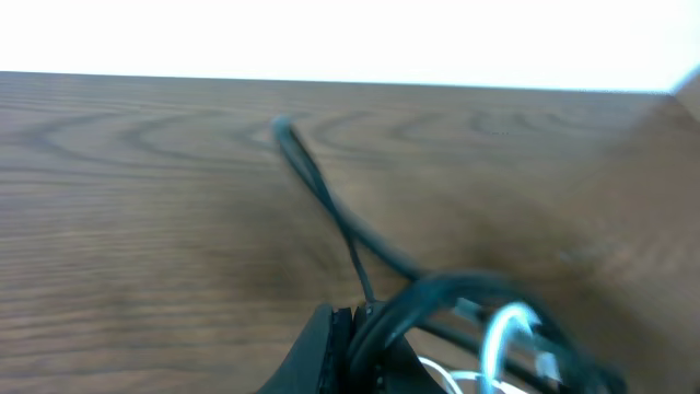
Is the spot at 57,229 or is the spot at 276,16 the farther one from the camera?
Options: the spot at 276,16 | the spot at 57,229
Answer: the spot at 276,16
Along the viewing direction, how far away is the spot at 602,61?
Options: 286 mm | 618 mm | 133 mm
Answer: 618 mm
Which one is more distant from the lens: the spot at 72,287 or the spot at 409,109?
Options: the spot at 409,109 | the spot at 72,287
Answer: the spot at 409,109
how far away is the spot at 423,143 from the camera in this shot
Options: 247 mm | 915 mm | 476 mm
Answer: 476 mm
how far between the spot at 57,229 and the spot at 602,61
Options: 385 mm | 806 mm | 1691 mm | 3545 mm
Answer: 806 mm
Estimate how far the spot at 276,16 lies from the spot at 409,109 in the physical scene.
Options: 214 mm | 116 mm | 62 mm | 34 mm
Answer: 214 mm
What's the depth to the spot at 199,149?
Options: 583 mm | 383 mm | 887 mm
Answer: 383 mm
